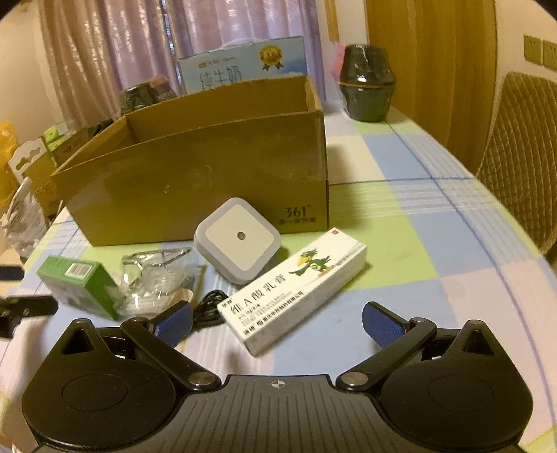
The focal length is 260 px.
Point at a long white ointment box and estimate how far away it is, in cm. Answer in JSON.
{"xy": [296, 289], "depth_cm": 18.8}
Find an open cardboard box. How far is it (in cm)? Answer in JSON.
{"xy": [195, 181], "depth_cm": 23.3}
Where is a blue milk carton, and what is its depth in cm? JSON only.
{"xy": [243, 66], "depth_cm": 46.0}
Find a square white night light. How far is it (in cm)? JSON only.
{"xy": [238, 240], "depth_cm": 22.3}
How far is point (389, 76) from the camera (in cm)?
42.3
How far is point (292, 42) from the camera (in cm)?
42.4
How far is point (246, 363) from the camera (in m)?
0.176
